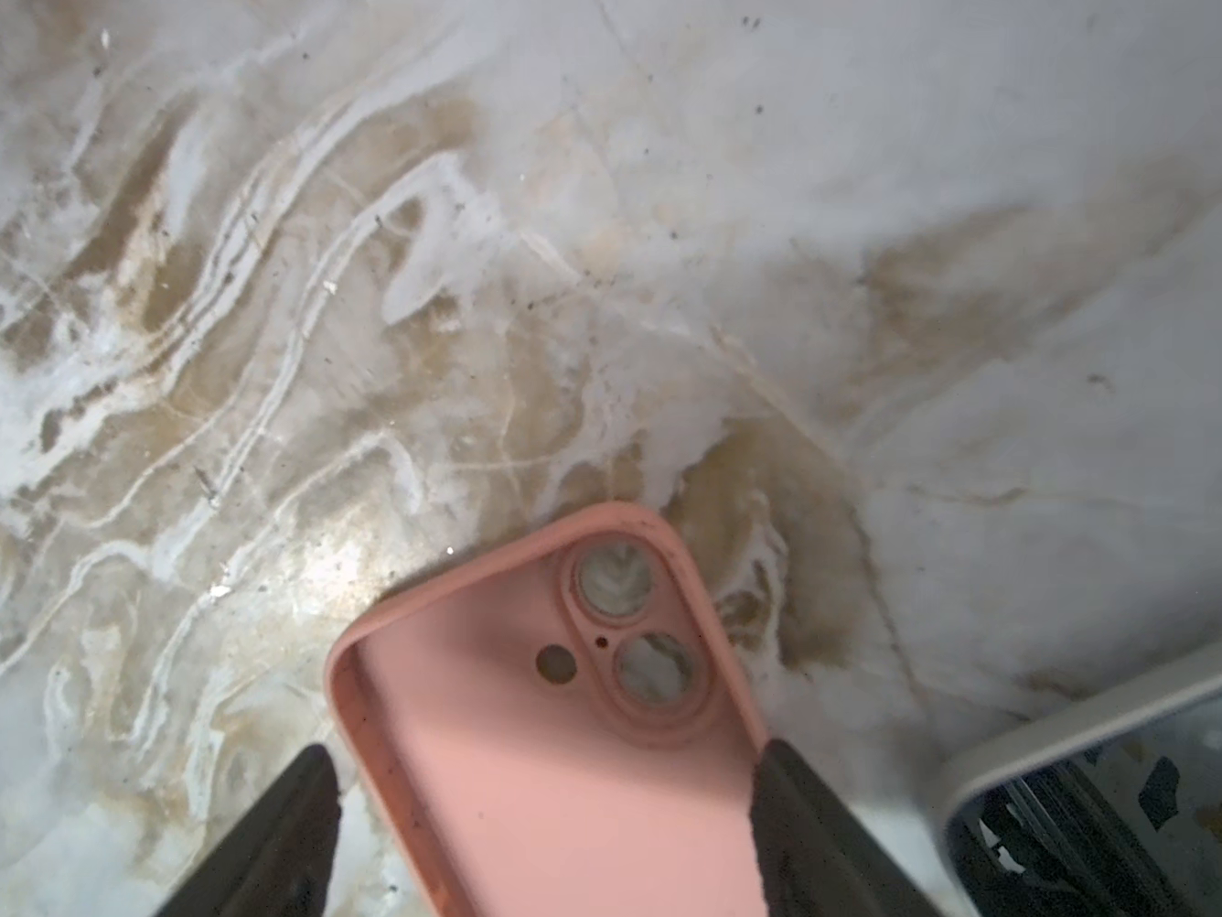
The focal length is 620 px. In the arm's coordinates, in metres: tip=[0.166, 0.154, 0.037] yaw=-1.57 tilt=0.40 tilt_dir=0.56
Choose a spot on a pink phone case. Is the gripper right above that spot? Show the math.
Pink phone case: at (562, 798)
Going straight down, the gripper lands at: (569, 693)
Offset right in the image: about -0.001 m
Offset up in the image: about -0.021 m
Image right, in the arm's axes = (cos(yaw), sin(yaw)) = (cos(-1.57), sin(-1.57)) = (0.001, -1.000)
Image up, in the arm's axes = (-sin(yaw), cos(yaw)) = (1.000, 0.001)
Move = offset right * image right + offset up * image up = -0.001 * (0.001, -1.000) + (-0.021) * (1.000, 0.001) = (-0.021, 0.001) m
New position = tip + move = (0.166, 0.154) + (-0.021, 0.001) = (0.145, 0.155) m
Distance to move = sqrt((-0.021)^2 + 0.001^2) = 0.021 m
Lined up (within 0.02 m)? 0.021 >= 0.02, so no
